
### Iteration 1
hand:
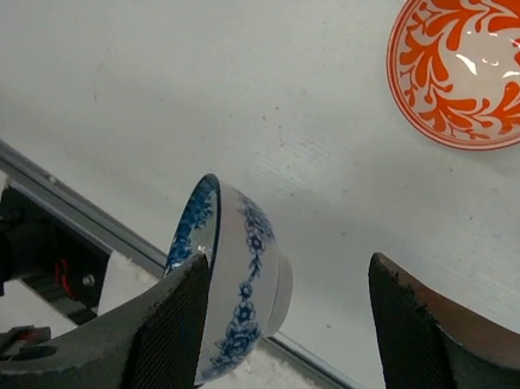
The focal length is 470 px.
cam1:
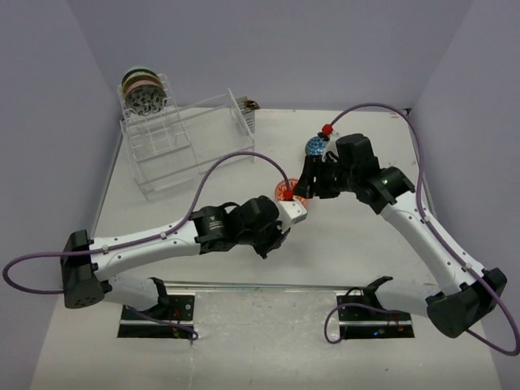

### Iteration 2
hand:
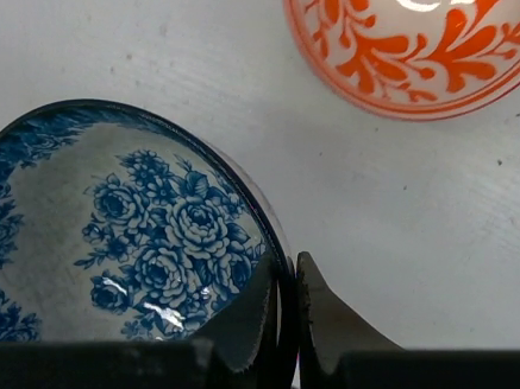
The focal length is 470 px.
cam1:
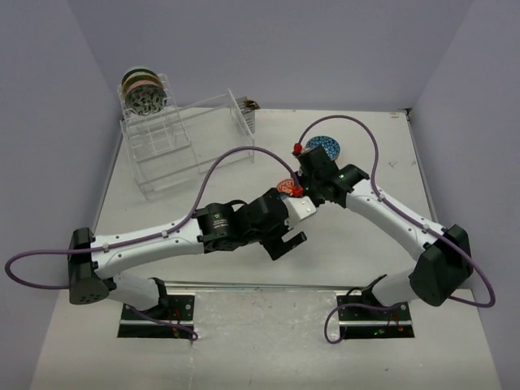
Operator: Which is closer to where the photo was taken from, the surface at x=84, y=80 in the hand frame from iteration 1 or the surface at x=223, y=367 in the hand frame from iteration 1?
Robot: The surface at x=223, y=367 in the hand frame from iteration 1
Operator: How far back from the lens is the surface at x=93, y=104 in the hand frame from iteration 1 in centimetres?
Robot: 52.9 centimetres
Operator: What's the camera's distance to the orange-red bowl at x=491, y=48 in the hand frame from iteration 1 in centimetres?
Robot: 29.7 centimetres
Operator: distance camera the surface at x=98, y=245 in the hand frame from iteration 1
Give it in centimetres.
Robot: 53.7 centimetres
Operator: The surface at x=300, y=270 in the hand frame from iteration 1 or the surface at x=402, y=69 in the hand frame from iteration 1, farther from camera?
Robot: The surface at x=300, y=270 in the hand frame from iteration 1
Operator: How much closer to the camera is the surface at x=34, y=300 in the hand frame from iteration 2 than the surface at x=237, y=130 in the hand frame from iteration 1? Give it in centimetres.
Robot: 25.4 centimetres
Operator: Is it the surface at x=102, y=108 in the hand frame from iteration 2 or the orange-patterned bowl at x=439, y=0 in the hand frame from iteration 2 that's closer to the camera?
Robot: The surface at x=102, y=108 in the hand frame from iteration 2
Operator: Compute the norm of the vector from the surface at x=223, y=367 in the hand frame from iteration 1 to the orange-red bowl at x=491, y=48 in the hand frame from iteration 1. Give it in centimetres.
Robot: 25.8 centimetres
